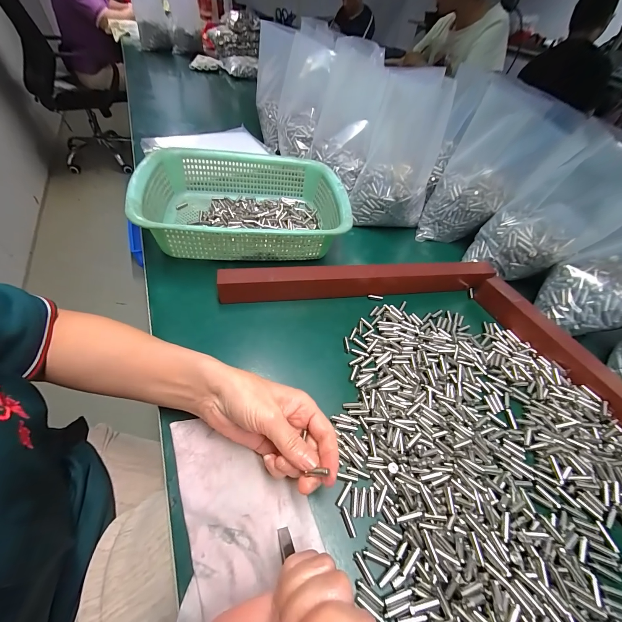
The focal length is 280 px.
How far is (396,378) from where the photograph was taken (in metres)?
0.312

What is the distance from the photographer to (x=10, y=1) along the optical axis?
1261mm

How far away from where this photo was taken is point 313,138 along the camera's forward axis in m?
0.588

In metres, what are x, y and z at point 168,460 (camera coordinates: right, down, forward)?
(-0.124, 0.130, 0.241)

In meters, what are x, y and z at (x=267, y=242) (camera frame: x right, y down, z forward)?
(-0.059, -0.094, 0.380)

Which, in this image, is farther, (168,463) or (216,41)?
(216,41)

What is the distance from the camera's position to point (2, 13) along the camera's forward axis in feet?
4.259

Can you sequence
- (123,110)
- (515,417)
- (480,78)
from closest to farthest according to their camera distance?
(515,417) < (480,78) < (123,110)

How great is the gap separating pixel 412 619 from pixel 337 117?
69.4cm

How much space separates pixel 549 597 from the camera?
19.9 centimetres

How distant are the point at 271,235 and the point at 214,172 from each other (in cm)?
22.3

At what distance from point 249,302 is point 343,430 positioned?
19.7cm

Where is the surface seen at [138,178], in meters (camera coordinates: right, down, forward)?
(-0.231, -0.177, 0.373)

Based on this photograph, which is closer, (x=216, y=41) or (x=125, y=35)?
(x=216, y=41)

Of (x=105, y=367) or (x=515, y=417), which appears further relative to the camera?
(x=515, y=417)

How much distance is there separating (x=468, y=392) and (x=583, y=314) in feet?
0.647

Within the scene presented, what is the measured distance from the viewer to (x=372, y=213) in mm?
497

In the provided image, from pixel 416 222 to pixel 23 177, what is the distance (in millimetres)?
2084

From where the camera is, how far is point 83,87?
1690 millimetres

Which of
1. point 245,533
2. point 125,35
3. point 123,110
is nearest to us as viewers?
point 245,533

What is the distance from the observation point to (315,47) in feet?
1.772

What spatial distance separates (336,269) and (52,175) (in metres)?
2.412

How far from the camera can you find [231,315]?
353 mm
